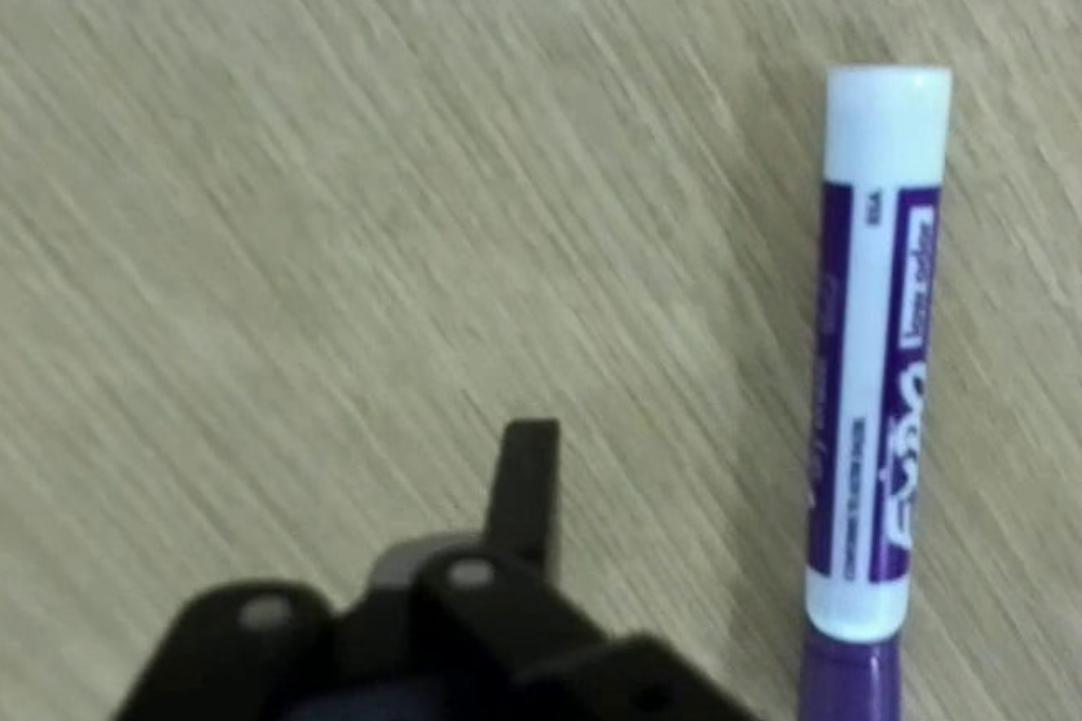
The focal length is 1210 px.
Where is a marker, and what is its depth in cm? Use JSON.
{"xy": [870, 368], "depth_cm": 18.2}
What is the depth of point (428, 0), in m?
0.185
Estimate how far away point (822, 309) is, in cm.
18.6
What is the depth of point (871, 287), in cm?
17.9
